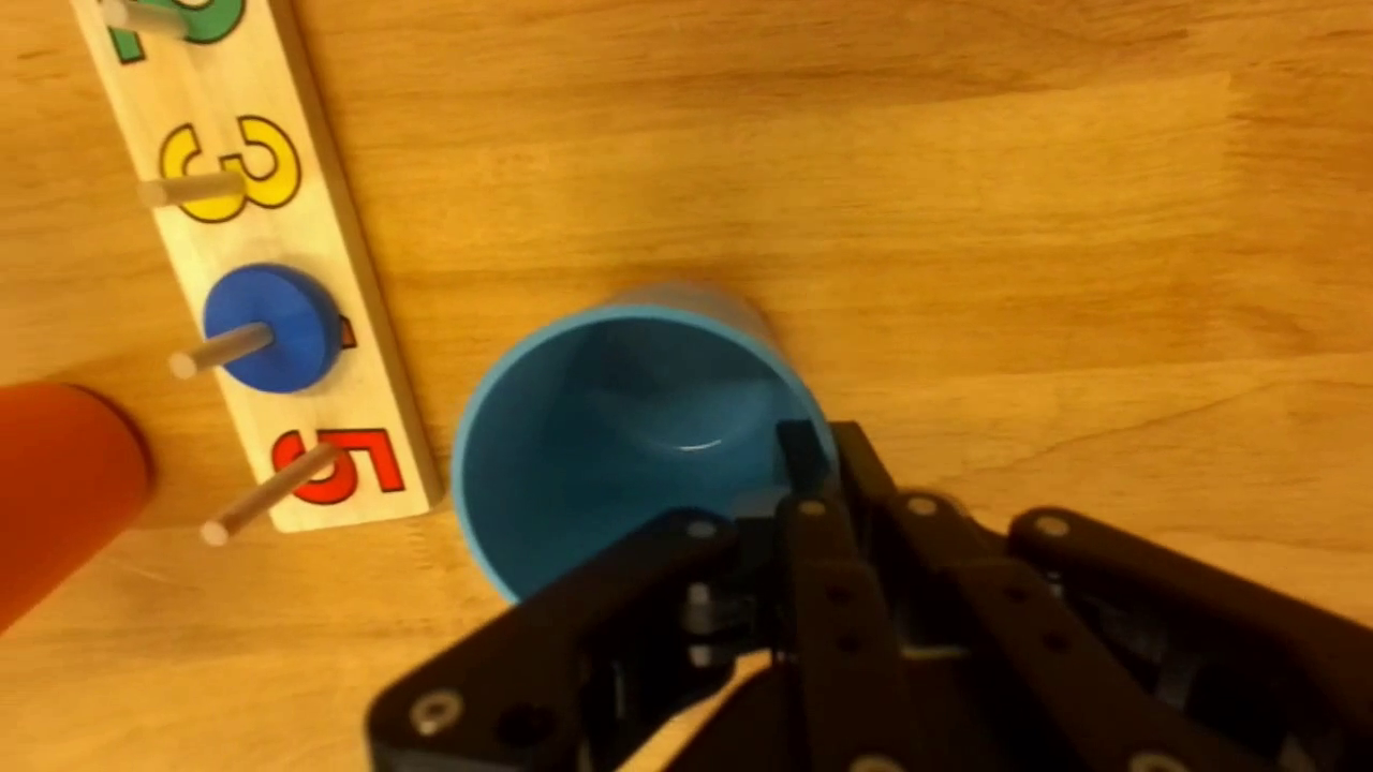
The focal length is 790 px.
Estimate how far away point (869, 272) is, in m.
0.219
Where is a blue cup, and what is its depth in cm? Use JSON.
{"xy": [644, 418], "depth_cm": 23.4}
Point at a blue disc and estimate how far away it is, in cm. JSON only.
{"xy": [295, 323], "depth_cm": 22.2}
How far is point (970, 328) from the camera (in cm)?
22.1
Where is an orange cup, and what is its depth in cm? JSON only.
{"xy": [64, 484], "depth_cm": 23.2}
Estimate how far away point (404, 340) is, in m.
0.241
